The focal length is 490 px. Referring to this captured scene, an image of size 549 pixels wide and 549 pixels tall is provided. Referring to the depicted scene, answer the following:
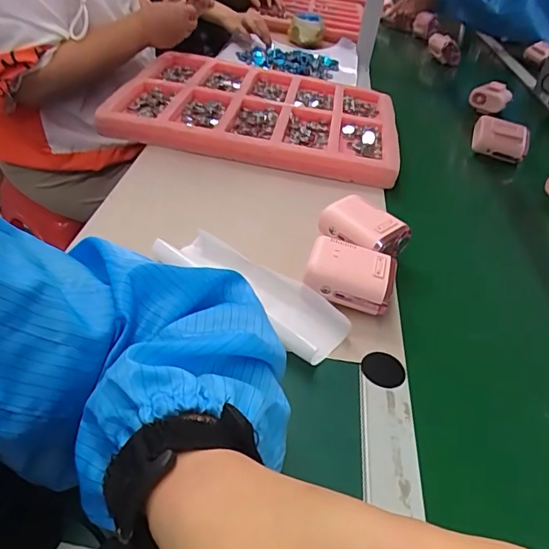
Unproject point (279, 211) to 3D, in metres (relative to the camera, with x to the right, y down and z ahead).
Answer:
(0.007, -0.089, 0.683)

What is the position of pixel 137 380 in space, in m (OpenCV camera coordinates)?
(-0.055, 0.043, 0.197)

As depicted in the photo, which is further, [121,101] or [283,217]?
[121,101]

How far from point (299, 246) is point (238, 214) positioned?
0.337 feet

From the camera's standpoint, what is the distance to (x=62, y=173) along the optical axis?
1.003 meters

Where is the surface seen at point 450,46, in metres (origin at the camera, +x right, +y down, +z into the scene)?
(0.510, -0.660, 1.408)

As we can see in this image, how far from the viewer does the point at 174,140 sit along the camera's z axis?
2.293 feet

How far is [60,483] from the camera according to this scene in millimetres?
271

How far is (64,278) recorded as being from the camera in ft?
0.901

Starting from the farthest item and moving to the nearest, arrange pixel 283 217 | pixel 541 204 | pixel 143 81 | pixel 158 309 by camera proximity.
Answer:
pixel 143 81
pixel 541 204
pixel 283 217
pixel 158 309

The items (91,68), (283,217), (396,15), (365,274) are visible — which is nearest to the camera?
(365,274)

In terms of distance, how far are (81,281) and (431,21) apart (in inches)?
75.32

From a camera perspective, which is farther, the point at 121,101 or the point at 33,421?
the point at 121,101

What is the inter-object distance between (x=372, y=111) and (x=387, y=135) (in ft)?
0.522

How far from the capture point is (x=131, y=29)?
0.965m

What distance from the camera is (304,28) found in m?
1.360

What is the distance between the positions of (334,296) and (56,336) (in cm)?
27.1

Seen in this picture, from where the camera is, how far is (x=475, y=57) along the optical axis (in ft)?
6.500

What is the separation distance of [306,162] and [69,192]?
0.573m

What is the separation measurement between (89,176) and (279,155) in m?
0.507

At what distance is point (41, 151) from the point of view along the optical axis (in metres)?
0.972

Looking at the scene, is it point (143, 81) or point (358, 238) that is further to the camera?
point (143, 81)

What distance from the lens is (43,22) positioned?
0.788 metres
